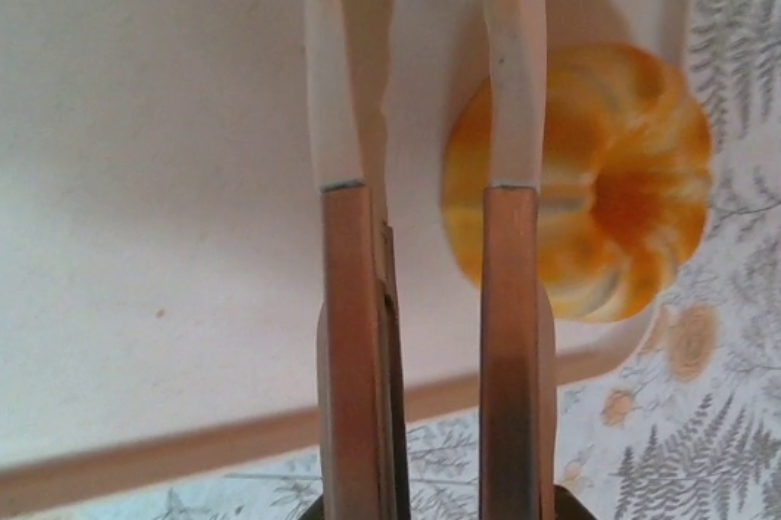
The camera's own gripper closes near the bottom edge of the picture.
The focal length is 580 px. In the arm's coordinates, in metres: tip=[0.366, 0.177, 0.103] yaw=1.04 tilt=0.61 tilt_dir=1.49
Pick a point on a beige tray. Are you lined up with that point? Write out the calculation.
Beige tray: pixel (136, 186)
Where the gripper would land if it went straight down: (442, 515)
Offset right in the image ≈ -0.033 m
Offset up in the image ≈ 0.056 m
Image right, in the arm's axes = (cos(yaw), sin(yaw)) = (cos(1.04), sin(1.04)) = (0.506, 0.862)
Image up, in the arm's axes = (-sin(yaw), cos(yaw)) = (-0.862, 0.506)
Move = offset right * image right + offset up * image up = -0.033 * (0.506, 0.862) + 0.056 * (-0.862, 0.506) = (-0.065, 0.000) m
Target = tip + move = (0.366, 0.177) + (-0.065, 0.000) = (0.301, 0.177) m
Length of the move = sqrt((-0.065)^2 + 0.000^2) = 0.065 m
Lined up (within 0.02 m)? 0.065 >= 0.02, so no
